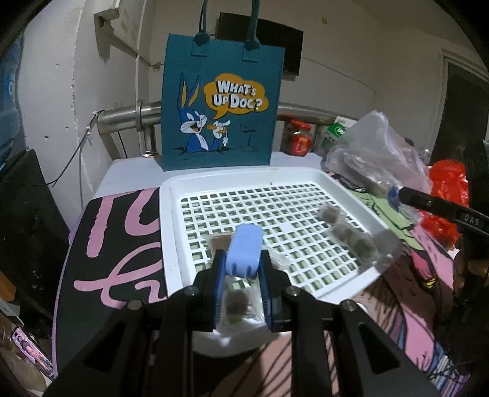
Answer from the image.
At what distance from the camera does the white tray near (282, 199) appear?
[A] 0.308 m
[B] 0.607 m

[A] 0.308 m

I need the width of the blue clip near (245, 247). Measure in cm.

2.0 cm

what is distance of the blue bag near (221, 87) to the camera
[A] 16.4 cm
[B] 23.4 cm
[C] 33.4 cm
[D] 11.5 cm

[C] 33.4 cm

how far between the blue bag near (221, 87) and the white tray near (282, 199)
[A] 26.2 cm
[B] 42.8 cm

[A] 26.2 cm

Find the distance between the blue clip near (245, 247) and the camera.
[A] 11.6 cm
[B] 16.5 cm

[A] 11.6 cm

